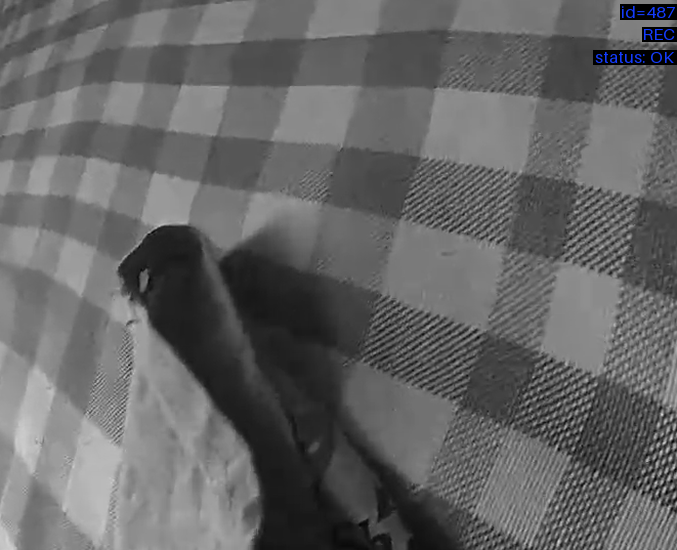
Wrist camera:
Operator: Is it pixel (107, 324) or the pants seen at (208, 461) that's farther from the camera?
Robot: Pixel (107, 324) is the more distant one.
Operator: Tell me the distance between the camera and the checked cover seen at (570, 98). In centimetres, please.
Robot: Roughly 14.6 centimeters from the viewpoint.
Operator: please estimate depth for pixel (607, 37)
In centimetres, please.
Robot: 14.4 centimeters or so.
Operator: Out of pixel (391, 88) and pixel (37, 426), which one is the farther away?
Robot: Pixel (37, 426) sits farther back.
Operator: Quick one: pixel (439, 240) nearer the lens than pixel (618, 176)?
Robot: No.
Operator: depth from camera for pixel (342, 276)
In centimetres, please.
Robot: 17.5 centimeters.
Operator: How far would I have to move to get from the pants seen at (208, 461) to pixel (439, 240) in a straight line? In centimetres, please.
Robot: Close to 6.7 centimeters.
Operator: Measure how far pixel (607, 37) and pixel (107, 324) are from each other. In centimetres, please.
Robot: About 17.5 centimeters.
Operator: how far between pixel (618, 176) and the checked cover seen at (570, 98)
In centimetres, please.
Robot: Somewhere around 2.0 centimeters.
